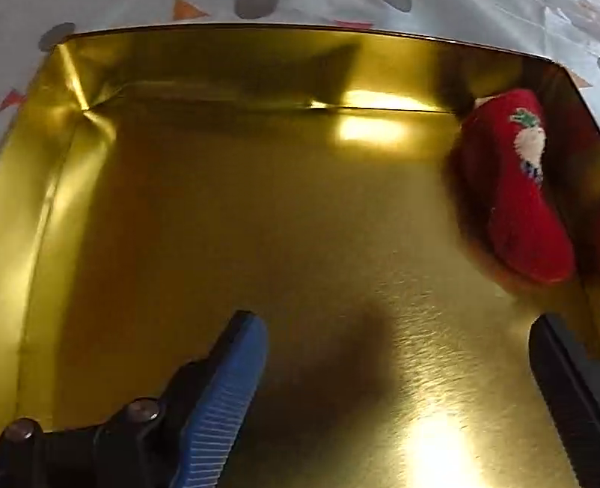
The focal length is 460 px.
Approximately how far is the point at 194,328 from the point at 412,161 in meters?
0.139

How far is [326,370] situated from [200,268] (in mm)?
70

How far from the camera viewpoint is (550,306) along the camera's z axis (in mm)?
200

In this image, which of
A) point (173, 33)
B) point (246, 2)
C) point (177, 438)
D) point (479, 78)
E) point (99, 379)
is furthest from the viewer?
point (246, 2)

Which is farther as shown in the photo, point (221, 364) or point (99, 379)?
point (99, 379)

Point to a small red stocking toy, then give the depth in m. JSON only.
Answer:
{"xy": [516, 188], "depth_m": 0.193}

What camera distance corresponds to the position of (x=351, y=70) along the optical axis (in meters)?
0.227

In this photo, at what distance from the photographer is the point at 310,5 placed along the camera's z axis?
0.913 feet

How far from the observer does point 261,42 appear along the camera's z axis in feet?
0.697

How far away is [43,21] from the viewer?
0.913ft

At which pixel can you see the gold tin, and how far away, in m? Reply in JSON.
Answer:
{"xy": [26, 196], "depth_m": 0.188}

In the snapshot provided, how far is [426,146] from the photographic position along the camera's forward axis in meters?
0.239

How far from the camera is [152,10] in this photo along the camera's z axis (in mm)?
283

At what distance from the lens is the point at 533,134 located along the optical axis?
0.198 m

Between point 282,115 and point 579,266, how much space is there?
0.180 meters

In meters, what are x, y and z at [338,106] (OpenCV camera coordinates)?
(0.020, -0.076, 0.247)

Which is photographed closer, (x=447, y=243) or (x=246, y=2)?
(x=447, y=243)

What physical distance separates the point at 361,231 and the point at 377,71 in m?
0.087

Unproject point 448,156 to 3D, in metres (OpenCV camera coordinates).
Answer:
(0.080, -0.047, 0.237)
